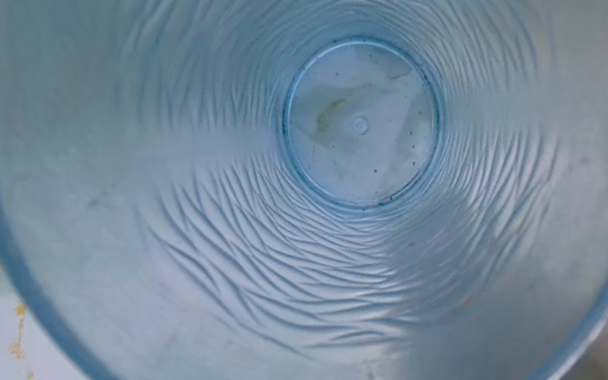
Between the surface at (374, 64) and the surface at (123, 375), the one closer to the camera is the surface at (123, 375).
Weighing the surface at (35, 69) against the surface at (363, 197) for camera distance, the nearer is the surface at (35, 69).
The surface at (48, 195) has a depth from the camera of 73 millimeters.
